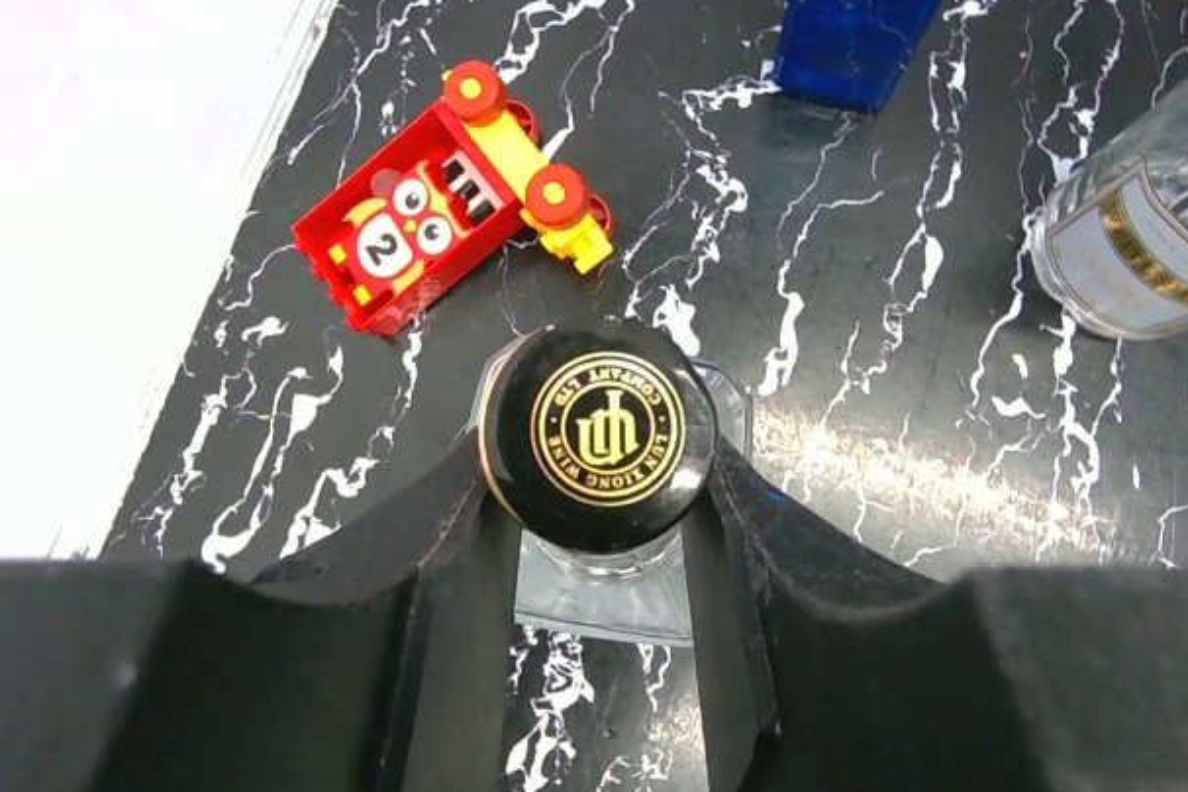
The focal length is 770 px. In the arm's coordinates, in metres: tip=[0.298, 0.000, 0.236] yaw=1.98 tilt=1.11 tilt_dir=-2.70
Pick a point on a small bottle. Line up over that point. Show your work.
Small bottle: pixel (600, 430)
Going straight down, the gripper lands at: (603, 431)
Error right in the picture ≈ 0.002 m
Error up in the picture ≈ -0.004 m
Picture right, in the arm's axes = (cos(yaw), sin(yaw)) = (cos(1.98), sin(1.98)) = (-0.398, 0.917)
Picture up, in the arm's axes = (-sin(yaw), cos(yaw)) = (-0.917, -0.398)
Move = error right * picture right + error up * picture up = 0.002 * (-0.398, 0.917) + (-0.004) * (-0.917, -0.398) = (0.003, 0.003) m
New position = tip + move = (0.298, 0.000) + (0.003, 0.003) = (0.301, 0.003) m
Distance to move = sqrt(0.003^2 + 0.003^2) = 0.004 m
Lined up already (within 0.02 m)? 0.004 < 0.02, so yes
